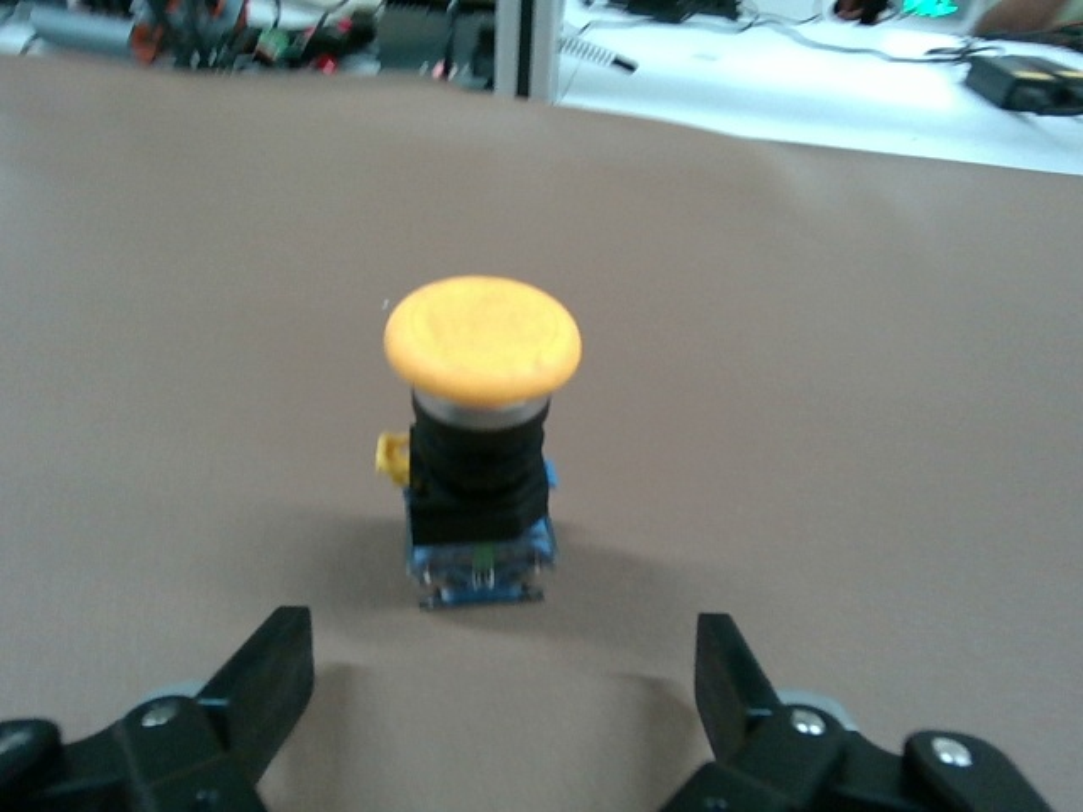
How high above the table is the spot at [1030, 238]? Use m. It's 0.000 metres up.
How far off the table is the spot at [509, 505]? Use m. It's 0.035 metres up.
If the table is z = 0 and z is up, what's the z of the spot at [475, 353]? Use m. It's 0.074 metres up.
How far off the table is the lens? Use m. It's 0.143 metres up.
